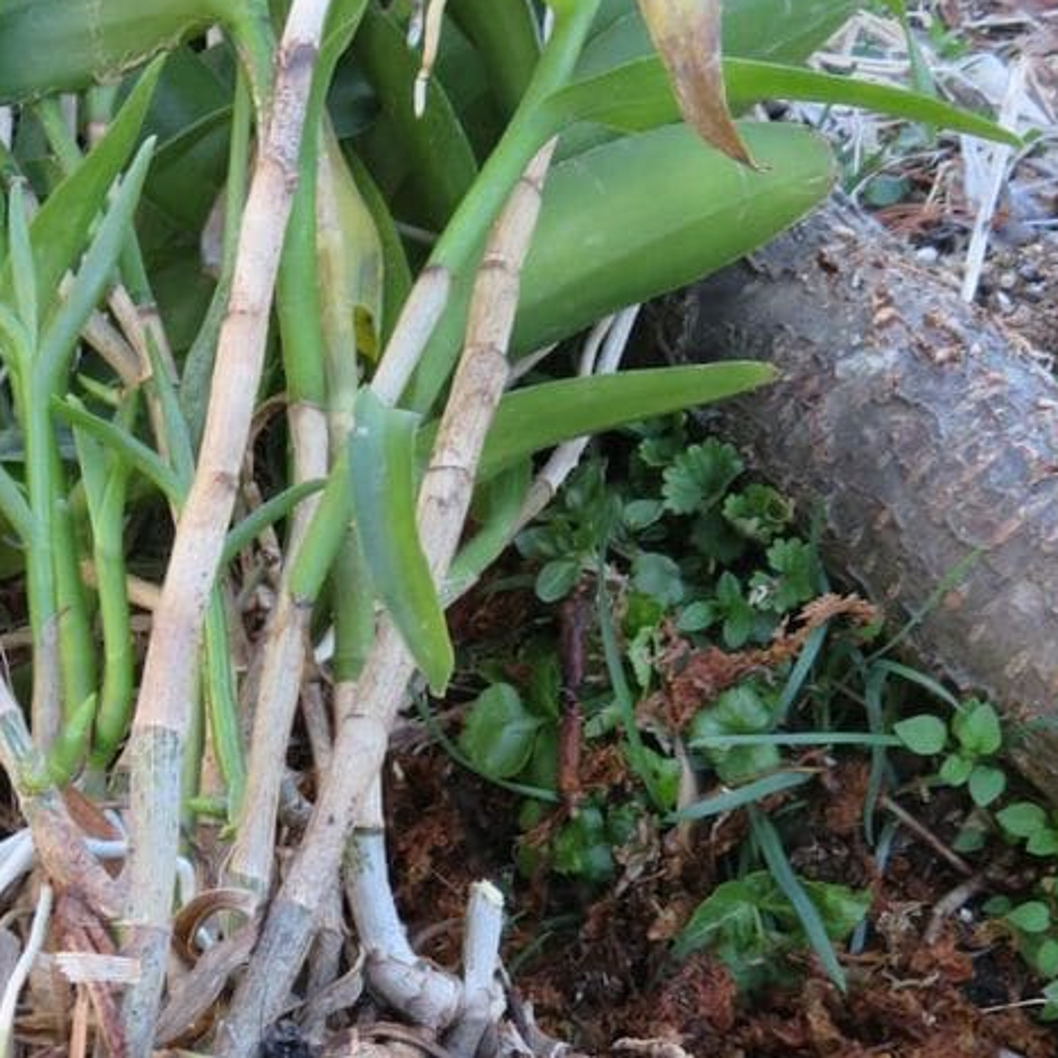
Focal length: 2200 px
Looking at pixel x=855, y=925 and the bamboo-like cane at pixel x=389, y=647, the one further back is pixel x=855, y=925.
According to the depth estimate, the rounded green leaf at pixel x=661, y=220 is 16.1 inches from the camera.
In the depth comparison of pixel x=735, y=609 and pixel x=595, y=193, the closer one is pixel x=595, y=193.
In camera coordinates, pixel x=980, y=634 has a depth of 19.0 inches.
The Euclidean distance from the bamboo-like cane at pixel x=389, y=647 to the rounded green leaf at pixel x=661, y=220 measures 3.8 inches.
